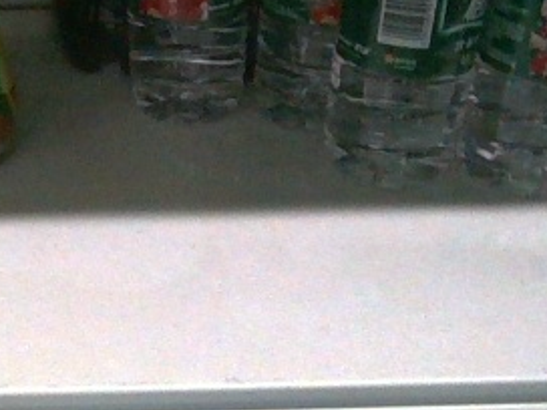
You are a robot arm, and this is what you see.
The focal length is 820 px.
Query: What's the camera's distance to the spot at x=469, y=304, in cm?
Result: ~33.8 cm.
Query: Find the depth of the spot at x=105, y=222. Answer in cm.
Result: ~36.4 cm.
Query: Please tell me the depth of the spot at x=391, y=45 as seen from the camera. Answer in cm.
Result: ~36.4 cm.
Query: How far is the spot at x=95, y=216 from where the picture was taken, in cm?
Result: ~36.6 cm.
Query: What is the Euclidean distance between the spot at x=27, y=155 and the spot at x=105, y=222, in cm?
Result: ~7.5 cm.
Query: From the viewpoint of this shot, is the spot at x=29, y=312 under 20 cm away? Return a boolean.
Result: False
